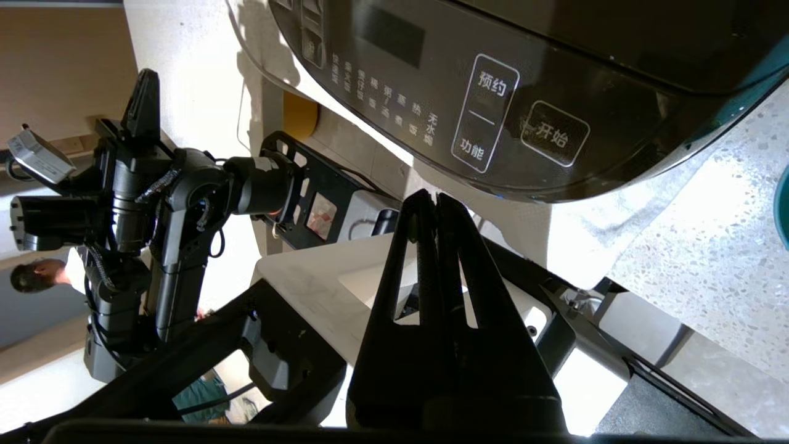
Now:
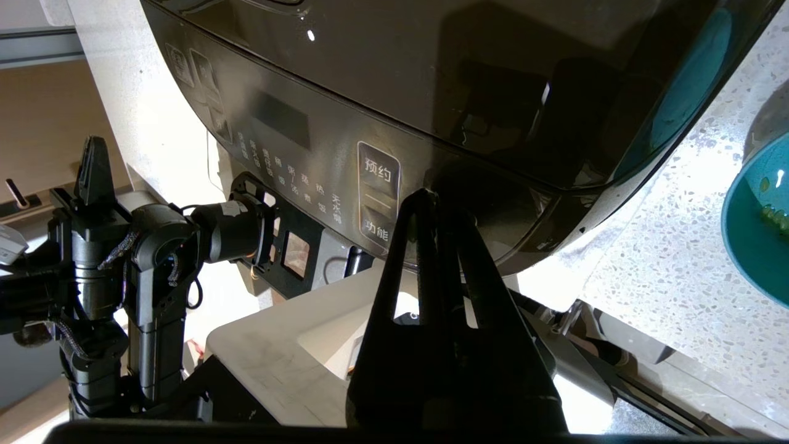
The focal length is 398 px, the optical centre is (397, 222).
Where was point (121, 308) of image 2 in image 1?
[148, 246]
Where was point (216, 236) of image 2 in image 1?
[247, 188]
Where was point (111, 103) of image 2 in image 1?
[145, 55]
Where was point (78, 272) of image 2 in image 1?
[116, 202]
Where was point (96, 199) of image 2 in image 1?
[143, 132]
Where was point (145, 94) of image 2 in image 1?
[182, 47]
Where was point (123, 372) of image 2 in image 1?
[141, 311]
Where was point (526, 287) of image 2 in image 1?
[555, 262]
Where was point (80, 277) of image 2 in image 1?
[117, 208]
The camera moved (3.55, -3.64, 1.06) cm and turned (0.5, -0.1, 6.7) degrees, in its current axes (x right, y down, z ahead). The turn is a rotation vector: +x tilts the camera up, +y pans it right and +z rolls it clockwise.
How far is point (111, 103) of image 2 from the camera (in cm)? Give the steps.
Match in image 1: (145, 55)
Lens distortion: small
With the camera's turn undone = (145, 55) rotated by (-0.5, 0.1, -6.7) degrees = (129, 90)
Parallax in x = 129 - 111 = 18 px
Pixels from centre = 129 - 397 = -268 px
Depth = (focal length × move right - pixels from centre × move ahead) / parallax = (398 × 3.55 - (-268) × 1.06) / 18 = (1412.9 - (-284.08)) / 18 = 1696.98 / 18 = 94.3 cm
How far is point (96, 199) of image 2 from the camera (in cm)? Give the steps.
Match in image 1: (143, 132)
Lens distortion: small
With the camera's turn undone = (143, 132) rotated by (-0.5, 0.1, -6.7) degrees = (136, 166)
Parallax in x = 136 - 96 = 40 px
Pixels from centre = 136 - 397 = -261 px
Depth = (focal length × move right - pixels from centre × move ahead) / parallax = (398 × 3.55 - (-261) × 1.06) / 40 = (1412.9 - (-276.66)) / 40 = 1689.56 / 40 = 42.2 cm
